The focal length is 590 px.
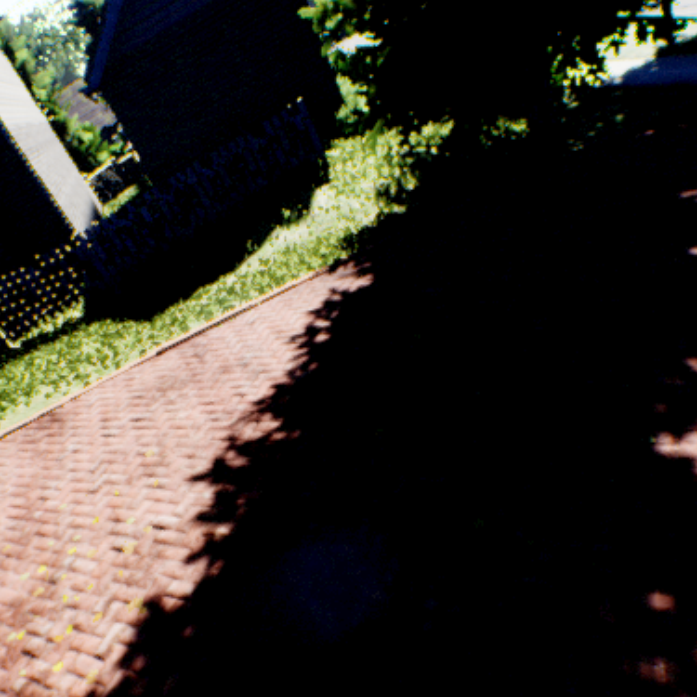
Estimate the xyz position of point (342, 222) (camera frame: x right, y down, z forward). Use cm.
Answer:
(-24, -234, 1226)

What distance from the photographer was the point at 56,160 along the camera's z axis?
18.9 meters

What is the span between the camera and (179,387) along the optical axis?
7.95m

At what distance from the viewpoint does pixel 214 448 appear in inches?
247

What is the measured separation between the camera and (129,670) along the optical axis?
3.91 meters

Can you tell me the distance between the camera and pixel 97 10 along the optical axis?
35734mm

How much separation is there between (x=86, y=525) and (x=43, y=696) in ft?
6.65

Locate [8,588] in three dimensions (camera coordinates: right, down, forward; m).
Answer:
(-3.42, 2.40, 5.25)

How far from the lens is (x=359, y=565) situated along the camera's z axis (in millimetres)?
4223

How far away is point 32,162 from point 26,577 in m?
12.1

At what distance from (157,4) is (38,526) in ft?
41.2

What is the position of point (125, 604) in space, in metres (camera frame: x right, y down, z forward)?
(-1.89, 2.16, 4.52)

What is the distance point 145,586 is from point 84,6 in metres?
39.6

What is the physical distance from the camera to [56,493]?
6548mm

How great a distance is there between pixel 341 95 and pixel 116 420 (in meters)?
11.6

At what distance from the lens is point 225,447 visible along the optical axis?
6.23 meters

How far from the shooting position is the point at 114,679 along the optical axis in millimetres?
3873

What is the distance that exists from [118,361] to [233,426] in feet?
13.3
